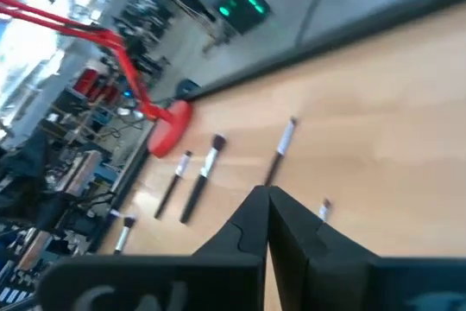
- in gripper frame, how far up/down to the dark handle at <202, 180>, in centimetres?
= down: 13.4
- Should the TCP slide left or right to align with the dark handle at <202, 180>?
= left
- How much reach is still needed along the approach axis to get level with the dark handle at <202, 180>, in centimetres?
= 30.3
